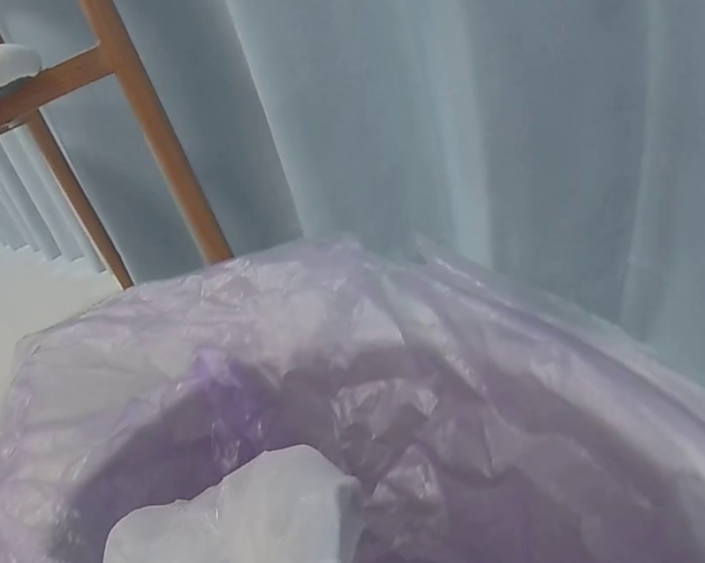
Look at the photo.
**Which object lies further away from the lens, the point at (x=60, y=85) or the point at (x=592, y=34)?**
point at (x=60, y=85)

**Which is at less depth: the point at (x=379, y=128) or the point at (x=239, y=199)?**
point at (x=379, y=128)

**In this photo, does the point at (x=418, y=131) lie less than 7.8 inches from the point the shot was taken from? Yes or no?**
no

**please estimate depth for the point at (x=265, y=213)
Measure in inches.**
22.6

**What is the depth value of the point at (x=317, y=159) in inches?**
16.3

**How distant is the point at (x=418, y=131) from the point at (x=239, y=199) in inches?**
9.6

